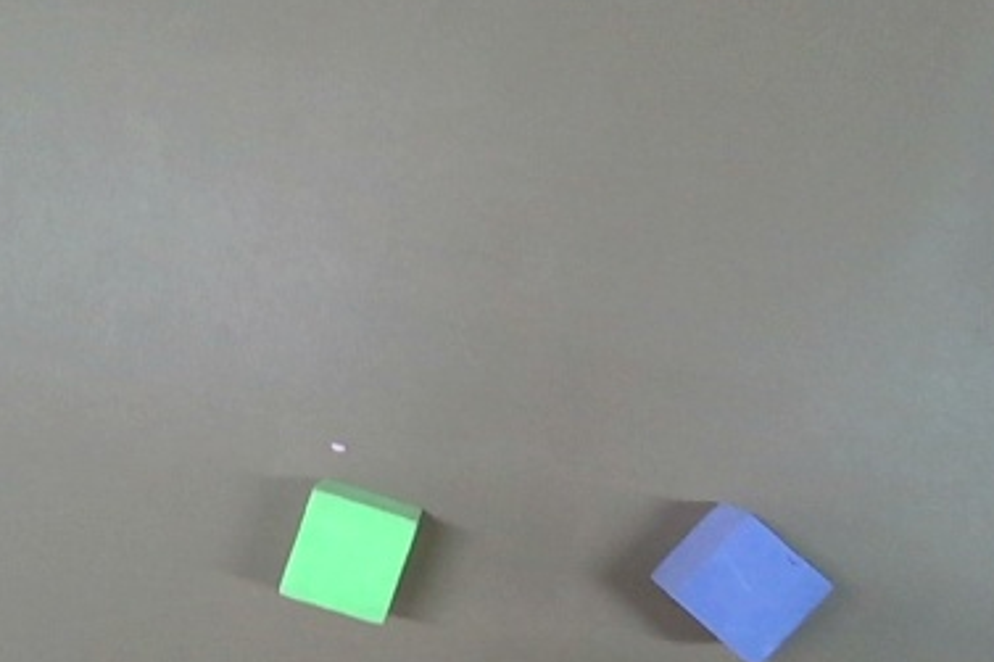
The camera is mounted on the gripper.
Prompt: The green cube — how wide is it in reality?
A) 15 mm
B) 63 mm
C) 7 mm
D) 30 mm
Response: B

